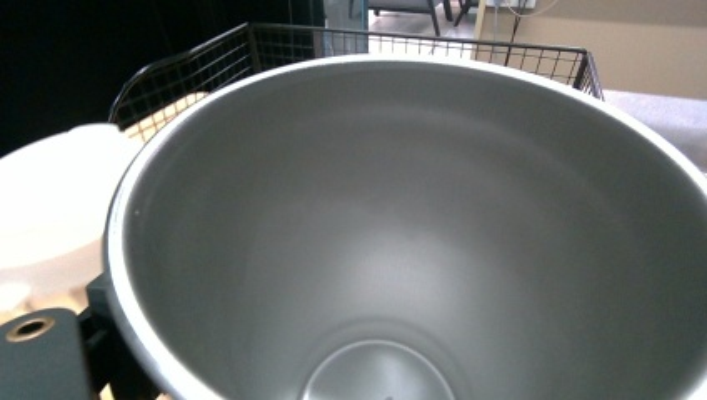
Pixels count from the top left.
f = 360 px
**In this picture, how far from the camera is the point at x=672, y=52? Use meters. A rough figure will do.**
1.2 m.

**How far away does the point at x=637, y=54 sit from the point where this was shot? Use meters. A rough figure will do.**
1.3 m.

**Guess how far the point at x=604, y=70 is from the lens. Use meters. A rough figure will do.**
1.3 m.

**More than 0.6 m between the camera and the point at x=636, y=84? (Y/N)**
Y.

**The point at x=654, y=74 — depth? Use meters. A rough figure will do.**
1.3 m.

**Compute the depth of the point at x=634, y=24 in camera coordinates. Use meters. A rough figure will do.**
1.2 m.

**Estimate the camera's range to the point at x=592, y=25. Use meters. A rough figure will do.**
1.3 m.

